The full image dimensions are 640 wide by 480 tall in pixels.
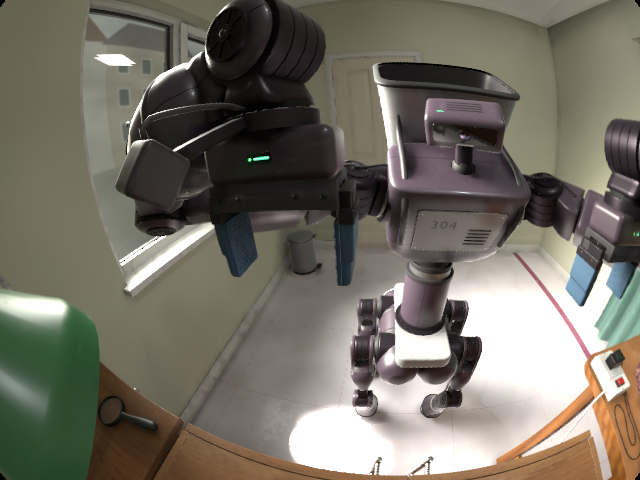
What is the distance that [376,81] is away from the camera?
40.8 centimetres

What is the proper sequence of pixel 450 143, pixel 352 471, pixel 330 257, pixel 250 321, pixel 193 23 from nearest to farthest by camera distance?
pixel 450 143
pixel 352 471
pixel 193 23
pixel 250 321
pixel 330 257

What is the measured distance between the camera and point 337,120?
6.801 feet

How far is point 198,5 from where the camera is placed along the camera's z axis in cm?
76.1

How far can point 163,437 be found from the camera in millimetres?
268

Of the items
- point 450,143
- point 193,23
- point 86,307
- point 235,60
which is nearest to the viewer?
point 235,60

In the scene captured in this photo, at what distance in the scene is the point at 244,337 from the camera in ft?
5.029

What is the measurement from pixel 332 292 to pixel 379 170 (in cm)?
160.0

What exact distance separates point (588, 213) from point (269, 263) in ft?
6.613

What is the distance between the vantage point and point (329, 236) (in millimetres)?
2624

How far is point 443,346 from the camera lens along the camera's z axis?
0.657 metres

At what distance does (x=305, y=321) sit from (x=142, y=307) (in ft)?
3.721

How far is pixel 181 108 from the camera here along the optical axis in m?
0.087

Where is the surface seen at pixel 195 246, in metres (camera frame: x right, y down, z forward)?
(-0.601, 0.031, 1.045)

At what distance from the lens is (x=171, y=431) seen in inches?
11.20

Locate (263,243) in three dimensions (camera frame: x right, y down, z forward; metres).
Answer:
(-0.456, 0.028, 1.889)

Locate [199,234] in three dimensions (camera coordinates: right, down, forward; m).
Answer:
(-0.620, -0.028, 1.120)

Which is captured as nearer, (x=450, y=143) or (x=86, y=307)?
(x=450, y=143)

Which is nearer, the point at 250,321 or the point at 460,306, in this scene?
the point at 460,306

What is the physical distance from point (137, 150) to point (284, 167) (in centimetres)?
8.7

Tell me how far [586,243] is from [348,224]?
277 mm

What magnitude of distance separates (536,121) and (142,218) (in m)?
3.021

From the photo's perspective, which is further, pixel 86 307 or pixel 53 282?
pixel 86 307
